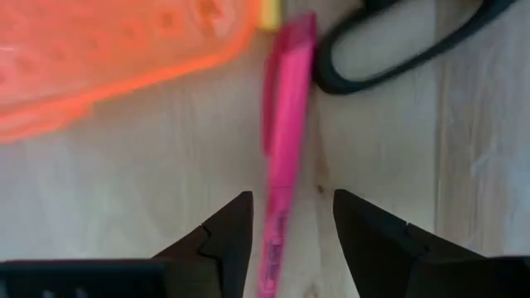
Gripper aimed at the pink pen near (286, 124), within 2 centimeters? (yes/no)

No.

